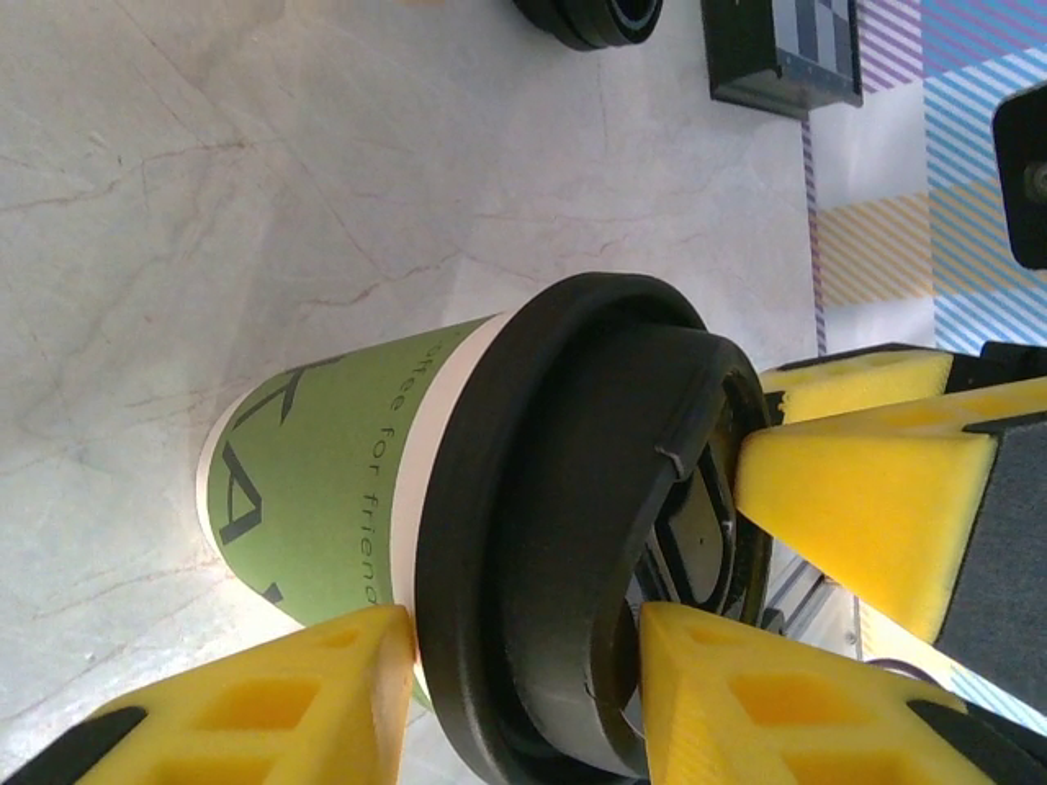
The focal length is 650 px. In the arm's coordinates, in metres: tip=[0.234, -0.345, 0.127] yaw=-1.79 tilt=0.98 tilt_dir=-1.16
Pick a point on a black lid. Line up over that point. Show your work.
Black lid: pixel (557, 491)
Spot straight below the gripper: (299, 579)
Gap right in the picture ≈ -0.006 m, ignoring height (the point only appears right of the landing spot because of the viewpoint)
Gap up in the picture ≈ 0.021 m
Picture right, in the arm's axes = (cos(yaw), sin(yaw)) = (cos(-1.79), sin(-1.79)) = (-0.217, -0.976)
Picture up, in the arm's axes = (-sin(yaw), cos(yaw)) = (0.976, -0.217)
Move = gap right * picture right + gap up * picture up = -0.006 * (-0.217, -0.976) + 0.021 * (0.976, -0.217) = (0.022, 0.001) m
Goal = tip + move = (0.234, -0.345) + (0.022, 0.001) = (0.256, -0.344) m
Length of the move = sqrt(0.022^2 + 0.001^2) = 0.022 m
Lined up before moving (within 0.02 m)? 0.022 >= 0.02, so no
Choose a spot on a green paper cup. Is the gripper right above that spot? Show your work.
Green paper cup: pixel (328, 475)
Spot straight below the gripper: (299, 579)
Gap right in the picture ≈ -0.007 m, ignoring height (the point only appears right of the landing spot because of the viewpoint)
Gap up in the picture ≈ 0.022 m
Picture right, in the arm's axes = (cos(yaw), sin(yaw)) = (cos(-1.79), sin(-1.79)) = (-0.217, -0.976)
Picture up, in the arm's axes = (-sin(yaw), cos(yaw)) = (0.976, -0.217)
Move = gap right * picture right + gap up * picture up = -0.007 * (-0.217, -0.976) + 0.022 * (0.976, -0.217) = (0.023, 0.002) m
Goal = tip + move = (0.234, -0.345) + (0.023, 0.002) = (0.257, -0.343) m
Length of the move = sqrt(0.023^2 + 0.002^2) = 0.023 m
Lined up (within 0.02 m)? 0.023 >= 0.02, so no
